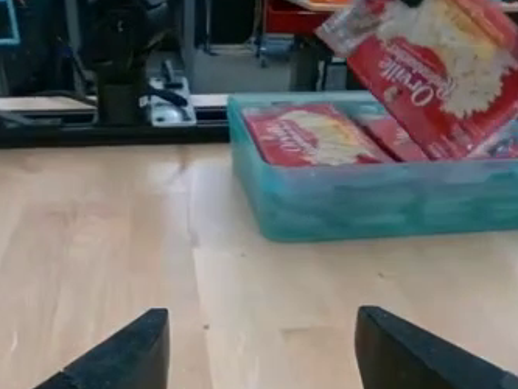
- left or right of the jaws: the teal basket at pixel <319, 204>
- right
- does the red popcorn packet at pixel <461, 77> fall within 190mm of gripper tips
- no
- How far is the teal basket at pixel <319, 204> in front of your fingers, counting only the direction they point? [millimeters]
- 265mm
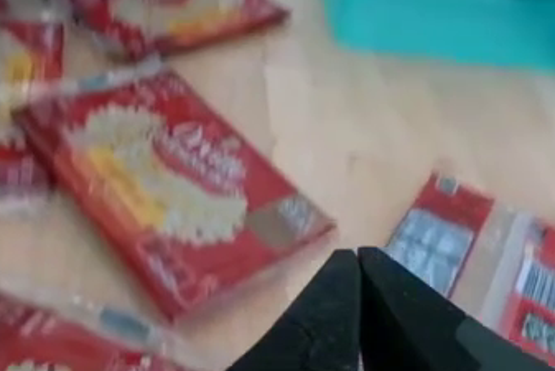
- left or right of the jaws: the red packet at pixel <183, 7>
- left
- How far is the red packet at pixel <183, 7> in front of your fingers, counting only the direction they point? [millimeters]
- 336mm
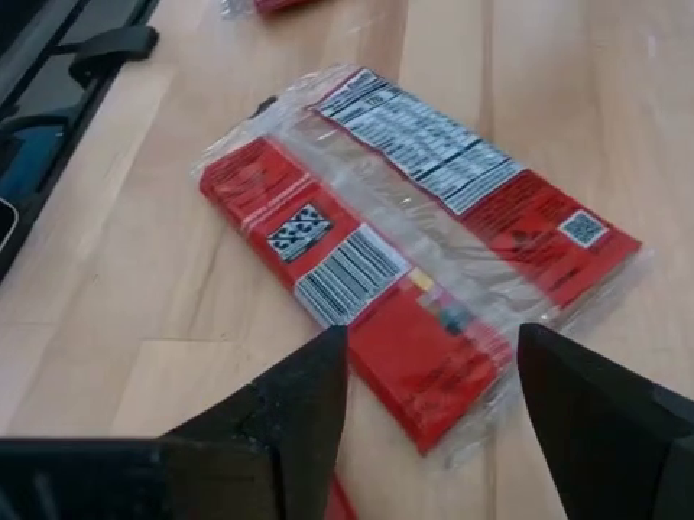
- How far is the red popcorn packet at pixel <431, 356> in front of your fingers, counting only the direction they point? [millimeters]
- 31mm
